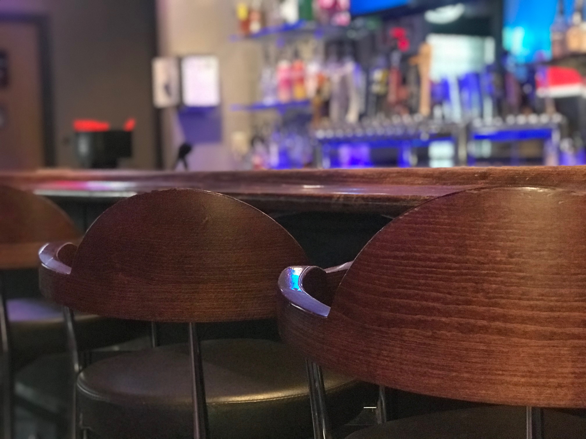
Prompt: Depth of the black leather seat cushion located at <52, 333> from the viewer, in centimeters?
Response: 296.5 centimeters

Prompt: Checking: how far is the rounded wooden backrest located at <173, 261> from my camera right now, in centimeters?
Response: 238.3 centimeters

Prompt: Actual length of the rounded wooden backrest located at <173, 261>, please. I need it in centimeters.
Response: 54.3 centimeters

